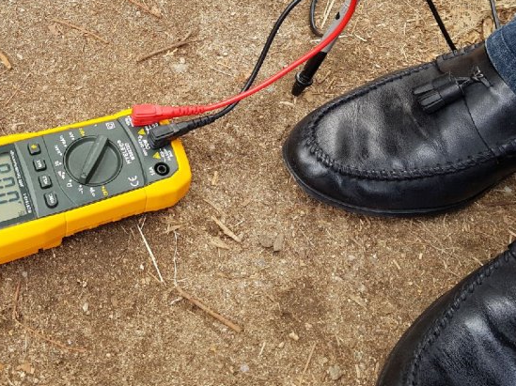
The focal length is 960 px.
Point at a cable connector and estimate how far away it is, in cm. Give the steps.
Location: (162, 113)
Edge pixels: (131, 115), (210, 110)
Span in the image = √((210 - 131)² + (115 - 110)²) = 79 px
True span ≈ 6.2 cm
Depth = focal length × true span / span in the image = 960 × 6.2 / 79 = 75.3 cm
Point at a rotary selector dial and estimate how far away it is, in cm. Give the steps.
Location: (92, 161)
Edge pixels: (65, 160), (121, 162)
Span in the image = √((121 - 65)² + (162 - 160)²) = 56 px
True span ≈ 4.3 cm
Depth = focal length × true span / span in the image = 960 × 4.3 / 56 = 73.7 cm
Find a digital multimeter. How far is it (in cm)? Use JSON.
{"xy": [57, 185], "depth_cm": 72.2}
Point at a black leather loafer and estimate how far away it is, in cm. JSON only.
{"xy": [421, 140], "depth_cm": 76.1}
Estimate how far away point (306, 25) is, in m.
0.89
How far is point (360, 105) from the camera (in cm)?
77.9
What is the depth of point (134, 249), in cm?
75.9
